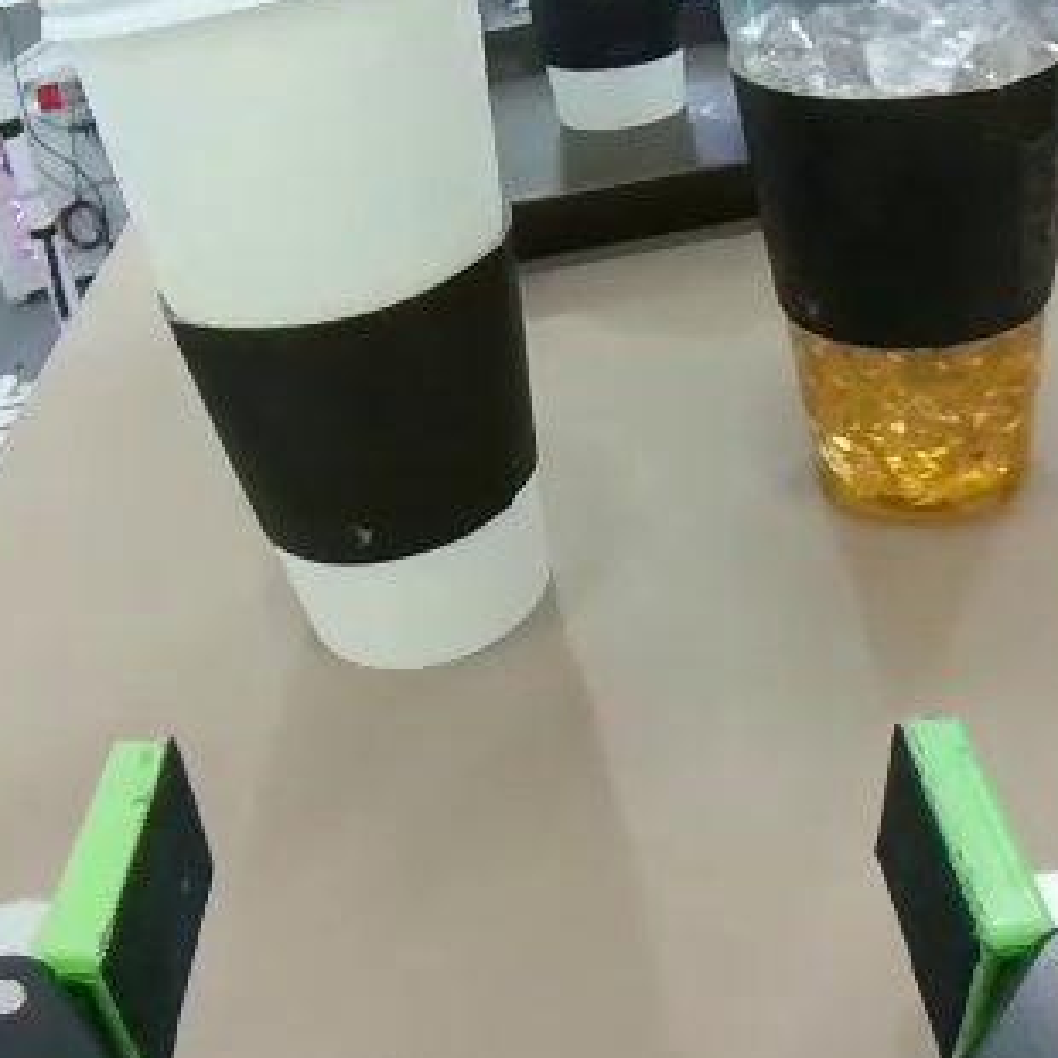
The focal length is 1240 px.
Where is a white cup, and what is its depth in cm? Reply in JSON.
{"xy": [346, 308], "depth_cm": 22.1}
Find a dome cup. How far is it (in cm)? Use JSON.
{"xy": [916, 175], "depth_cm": 24.3}
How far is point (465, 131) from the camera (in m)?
0.223
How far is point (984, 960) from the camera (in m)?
0.094
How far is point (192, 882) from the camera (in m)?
0.114
